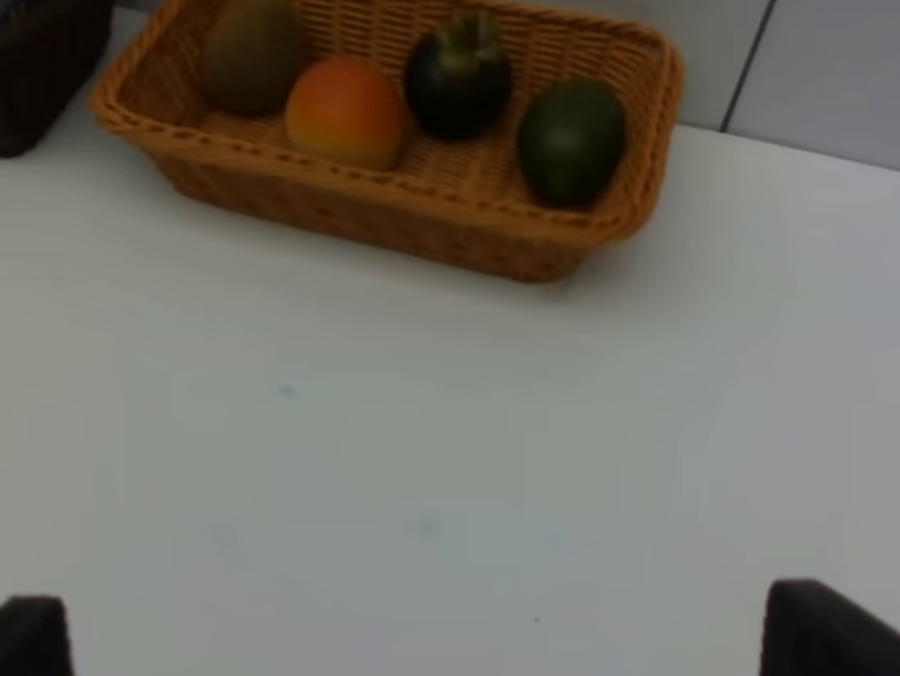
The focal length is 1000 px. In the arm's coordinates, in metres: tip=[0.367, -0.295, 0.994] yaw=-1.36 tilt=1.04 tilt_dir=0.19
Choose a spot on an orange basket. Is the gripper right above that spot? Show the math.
Orange basket: at (352, 201)
Where the gripper would land: below the picture
Error right in the picture ≈ -0.011 m
Error up in the picture ≈ 0.340 m
Picture right, in the arm's axes = (cos(yaw), sin(yaw)) = (cos(-1.36), sin(-1.36)) = (0.209, -0.978)
Picture up, in the arm's axes = (-sin(yaw), cos(yaw)) = (0.978, 0.209)
Move = error right × picture right + error up × picture up = -0.011 × (0.209, -0.978) + 0.340 × (0.978, 0.209) = (0.330, 0.082) m
Target = tip + move = (0.367, -0.295) + (0.330, 0.082) = (0.697, -0.213) m
Length of the move = √(0.330² + 0.082²) = 0.340 m
Lined up (within 0.02 m)? 0.340 ≥ 0.02, so no
